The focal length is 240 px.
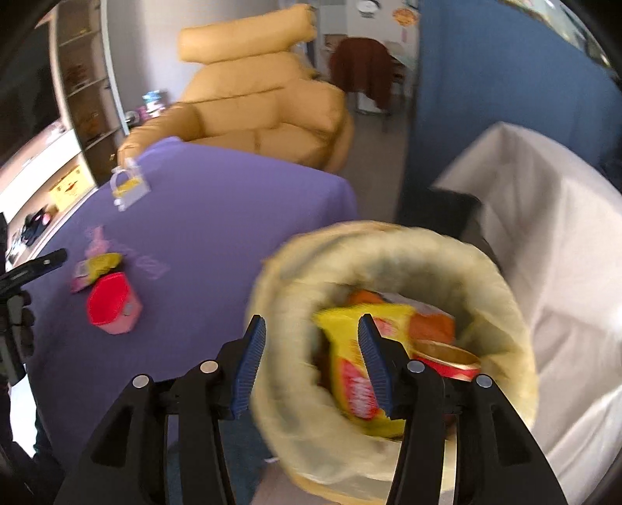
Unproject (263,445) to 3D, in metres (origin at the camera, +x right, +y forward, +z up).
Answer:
(-0.053, 0.208, -0.206)

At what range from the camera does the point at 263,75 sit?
0.776 m

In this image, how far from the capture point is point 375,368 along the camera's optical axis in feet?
0.286

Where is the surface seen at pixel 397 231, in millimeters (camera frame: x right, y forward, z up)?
(89, 238, 32)

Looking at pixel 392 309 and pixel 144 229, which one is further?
pixel 144 229

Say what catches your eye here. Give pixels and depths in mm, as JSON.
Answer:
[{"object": "yellow-lined trash bin", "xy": [389, 272], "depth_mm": 243}, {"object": "yellow snack packet", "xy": [350, 350], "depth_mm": 176}]

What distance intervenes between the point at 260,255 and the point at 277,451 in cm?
20.4

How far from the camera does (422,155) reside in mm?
422

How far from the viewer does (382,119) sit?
2.299 metres

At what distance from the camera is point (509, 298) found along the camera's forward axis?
0.163 meters

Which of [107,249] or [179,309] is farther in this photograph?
[107,249]

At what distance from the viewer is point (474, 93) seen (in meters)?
0.276

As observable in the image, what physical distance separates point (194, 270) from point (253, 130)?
69.0 centimetres

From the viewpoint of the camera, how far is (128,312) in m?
0.198

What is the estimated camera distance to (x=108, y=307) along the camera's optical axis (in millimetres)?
212

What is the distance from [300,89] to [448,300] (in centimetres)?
66.2

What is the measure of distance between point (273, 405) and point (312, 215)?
0.798ft

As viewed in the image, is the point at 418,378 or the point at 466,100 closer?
the point at 418,378
